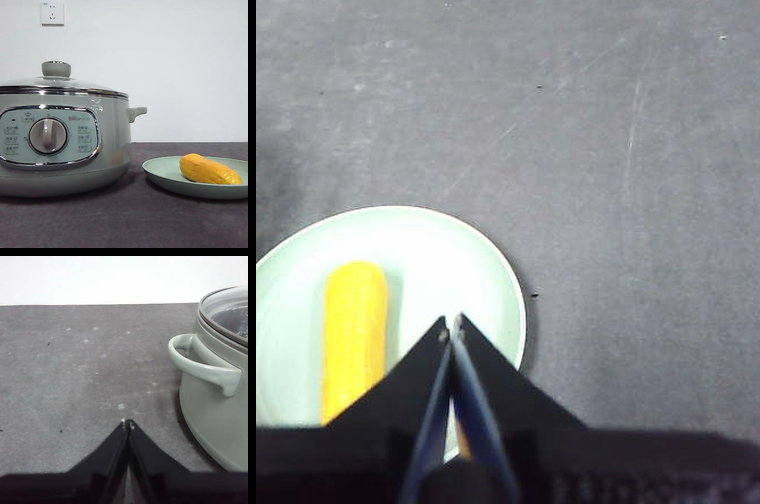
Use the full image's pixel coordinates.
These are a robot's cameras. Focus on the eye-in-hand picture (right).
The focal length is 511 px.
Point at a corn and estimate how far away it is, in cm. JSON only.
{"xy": [356, 339], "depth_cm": 30.3}
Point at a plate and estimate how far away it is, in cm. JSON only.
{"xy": [272, 344], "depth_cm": 34.7}
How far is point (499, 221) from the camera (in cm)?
40.6
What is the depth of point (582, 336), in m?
0.335
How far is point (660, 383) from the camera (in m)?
0.311
